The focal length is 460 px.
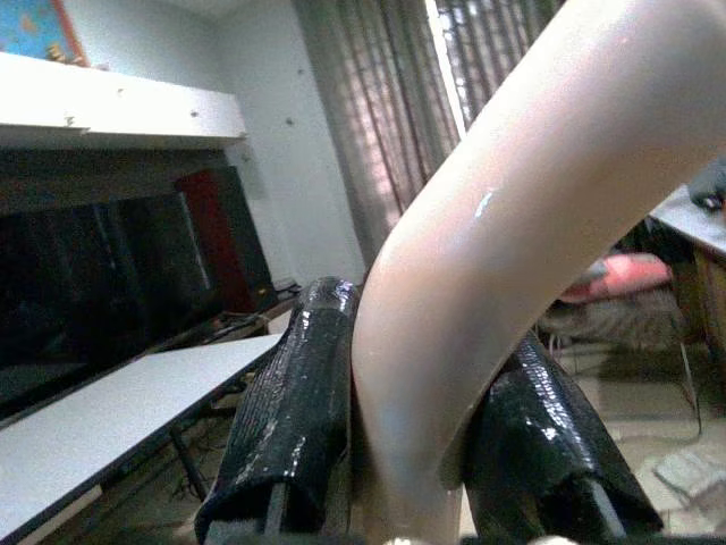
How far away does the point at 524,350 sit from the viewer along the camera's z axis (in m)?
0.067

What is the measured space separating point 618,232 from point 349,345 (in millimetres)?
40

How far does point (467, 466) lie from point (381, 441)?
0.046 ft

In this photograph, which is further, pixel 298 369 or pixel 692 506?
pixel 692 506

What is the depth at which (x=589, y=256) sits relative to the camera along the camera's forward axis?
6.0cm

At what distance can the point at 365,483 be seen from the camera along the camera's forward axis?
0.221ft

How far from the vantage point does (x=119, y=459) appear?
826 mm

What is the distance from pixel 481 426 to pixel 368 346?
1.9 cm

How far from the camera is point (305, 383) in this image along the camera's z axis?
0.060 meters

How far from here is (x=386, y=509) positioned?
0.068 metres

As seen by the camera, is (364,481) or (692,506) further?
(692,506)

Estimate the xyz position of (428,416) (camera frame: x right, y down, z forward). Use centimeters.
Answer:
(0.9, 2.0, 6.3)

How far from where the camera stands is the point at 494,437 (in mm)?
61

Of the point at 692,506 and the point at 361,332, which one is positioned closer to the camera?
the point at 361,332

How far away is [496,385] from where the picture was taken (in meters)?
0.064

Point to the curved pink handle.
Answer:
[499, 228]

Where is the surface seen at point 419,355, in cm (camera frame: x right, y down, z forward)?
(0.7, 1.2, 6.0)
